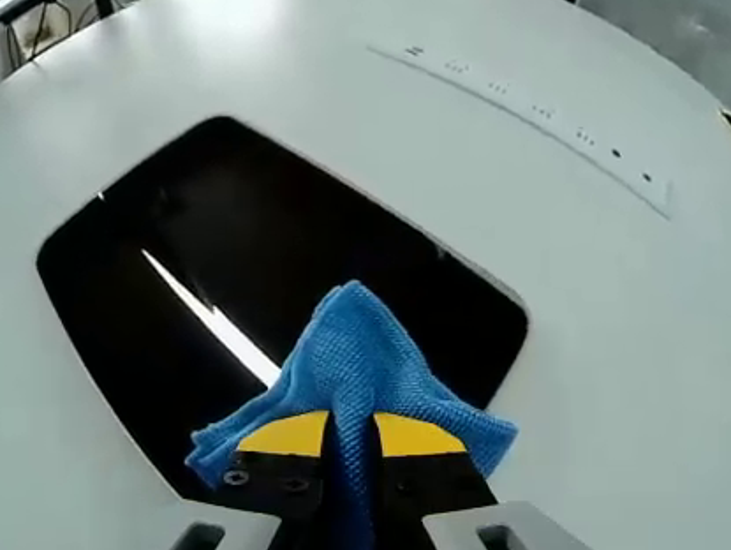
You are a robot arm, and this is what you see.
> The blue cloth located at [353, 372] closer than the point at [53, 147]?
yes
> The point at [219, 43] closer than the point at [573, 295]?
no
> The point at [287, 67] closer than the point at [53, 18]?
yes
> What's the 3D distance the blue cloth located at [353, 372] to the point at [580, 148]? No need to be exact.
0.26 m
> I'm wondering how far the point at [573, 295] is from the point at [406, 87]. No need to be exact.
0.20 m
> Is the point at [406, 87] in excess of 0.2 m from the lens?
yes
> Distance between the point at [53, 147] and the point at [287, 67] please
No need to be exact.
0.22 m
